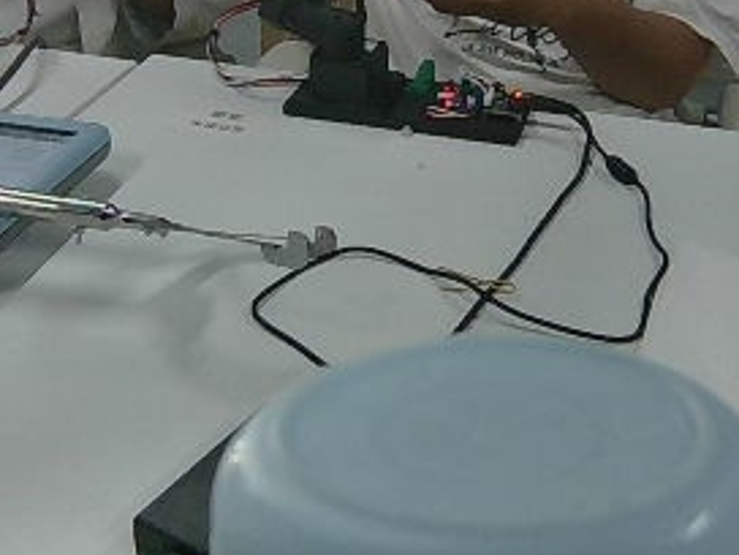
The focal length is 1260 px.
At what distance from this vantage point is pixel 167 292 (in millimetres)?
813

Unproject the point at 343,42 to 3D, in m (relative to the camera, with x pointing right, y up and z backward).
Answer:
(-0.021, 0.194, -1.033)

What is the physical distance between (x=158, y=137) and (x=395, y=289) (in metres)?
0.288

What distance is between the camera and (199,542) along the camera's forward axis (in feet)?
1.906

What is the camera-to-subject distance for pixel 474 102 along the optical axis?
103.1 centimetres

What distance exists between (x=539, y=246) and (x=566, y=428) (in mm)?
749

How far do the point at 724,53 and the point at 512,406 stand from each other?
1.334 meters

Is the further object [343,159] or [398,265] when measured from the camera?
[343,159]

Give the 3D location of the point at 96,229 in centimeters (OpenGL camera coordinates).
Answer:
(-18.8, 3.3, -87.5)

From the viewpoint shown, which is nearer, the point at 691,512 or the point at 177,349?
the point at 691,512

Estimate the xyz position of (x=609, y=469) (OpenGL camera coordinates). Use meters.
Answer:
(0.023, -0.018, -0.119)

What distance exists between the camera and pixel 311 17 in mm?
1035

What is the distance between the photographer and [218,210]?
35.69 inches

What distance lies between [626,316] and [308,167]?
0.944 feet

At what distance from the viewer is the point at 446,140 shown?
1007 mm

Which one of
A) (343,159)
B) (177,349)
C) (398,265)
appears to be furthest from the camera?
(343,159)

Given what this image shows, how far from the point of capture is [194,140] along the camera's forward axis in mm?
1001

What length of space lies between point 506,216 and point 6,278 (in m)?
0.345

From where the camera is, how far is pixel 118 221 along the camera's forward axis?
79.8cm

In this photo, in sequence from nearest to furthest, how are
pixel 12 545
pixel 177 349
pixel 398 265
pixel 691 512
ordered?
pixel 691 512
pixel 12 545
pixel 177 349
pixel 398 265

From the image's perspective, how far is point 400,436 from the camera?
0.126 meters

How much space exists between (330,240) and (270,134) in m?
0.196

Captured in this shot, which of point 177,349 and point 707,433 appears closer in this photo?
point 707,433
